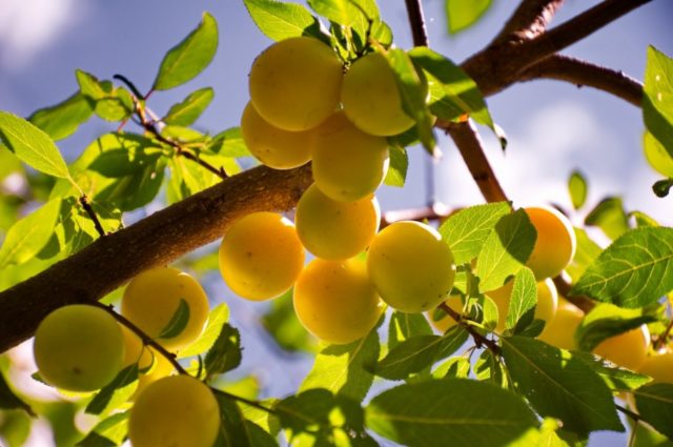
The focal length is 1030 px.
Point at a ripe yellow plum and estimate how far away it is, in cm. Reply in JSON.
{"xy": [296, 83], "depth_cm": 32.7}
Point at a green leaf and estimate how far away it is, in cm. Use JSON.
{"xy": [559, 385], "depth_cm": 34.4}
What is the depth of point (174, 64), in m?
0.48
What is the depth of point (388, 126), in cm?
32.3
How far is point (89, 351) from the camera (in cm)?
31.7
